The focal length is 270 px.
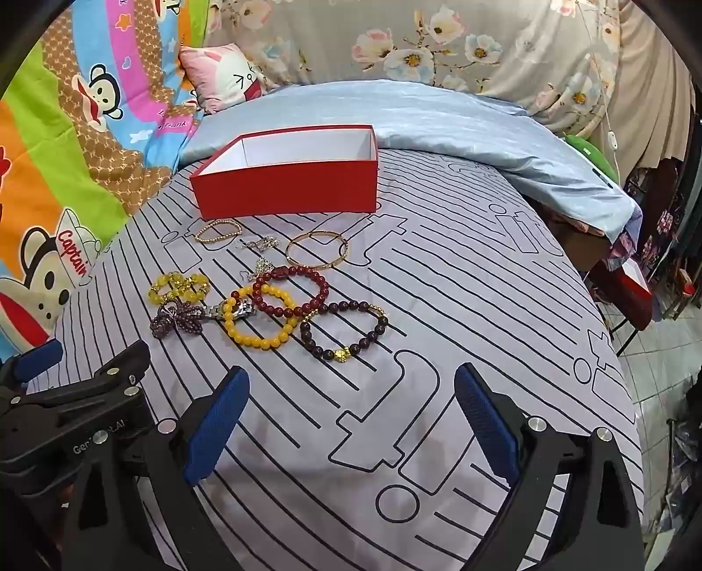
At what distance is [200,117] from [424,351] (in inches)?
38.91

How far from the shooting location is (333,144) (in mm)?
407

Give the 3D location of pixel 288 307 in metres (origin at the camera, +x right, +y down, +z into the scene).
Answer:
(-0.052, 0.009, 0.218)

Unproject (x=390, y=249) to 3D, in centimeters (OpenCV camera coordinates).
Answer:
(3.8, -4.6, 26.8)

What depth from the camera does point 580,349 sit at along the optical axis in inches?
7.18

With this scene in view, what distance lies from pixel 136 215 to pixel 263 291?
0.35 m

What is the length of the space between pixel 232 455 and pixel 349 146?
0.45 m

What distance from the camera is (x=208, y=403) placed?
8.0cm

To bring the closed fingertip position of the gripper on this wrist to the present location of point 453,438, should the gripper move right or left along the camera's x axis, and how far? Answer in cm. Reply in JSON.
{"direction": "right", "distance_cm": 6.3}

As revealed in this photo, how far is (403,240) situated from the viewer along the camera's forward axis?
10.88 inches

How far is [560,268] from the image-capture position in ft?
0.81

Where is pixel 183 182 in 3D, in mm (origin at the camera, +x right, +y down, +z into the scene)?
(-326, -218, 417)

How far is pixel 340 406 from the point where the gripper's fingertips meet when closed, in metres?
0.05

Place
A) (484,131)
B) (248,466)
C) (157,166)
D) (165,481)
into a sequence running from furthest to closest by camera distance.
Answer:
(484,131) > (157,166) > (248,466) > (165,481)

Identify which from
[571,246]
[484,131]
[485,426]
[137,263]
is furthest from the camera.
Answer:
[484,131]

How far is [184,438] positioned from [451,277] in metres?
0.24

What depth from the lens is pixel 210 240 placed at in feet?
0.92

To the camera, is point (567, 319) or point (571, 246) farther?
point (571, 246)

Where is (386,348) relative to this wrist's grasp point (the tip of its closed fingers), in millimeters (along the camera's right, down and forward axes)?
(24, 2, 66)

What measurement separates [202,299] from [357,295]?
0.14 meters

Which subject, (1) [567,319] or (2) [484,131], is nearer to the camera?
(1) [567,319]

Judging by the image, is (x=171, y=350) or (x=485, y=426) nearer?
(x=485, y=426)

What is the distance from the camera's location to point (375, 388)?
17.6 cm

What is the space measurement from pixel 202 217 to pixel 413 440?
1.139ft

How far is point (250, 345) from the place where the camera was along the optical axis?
19.8 cm

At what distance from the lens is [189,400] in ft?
0.54

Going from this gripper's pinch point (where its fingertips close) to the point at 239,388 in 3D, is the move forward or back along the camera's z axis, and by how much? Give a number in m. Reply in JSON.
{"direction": "back", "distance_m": 0.026}
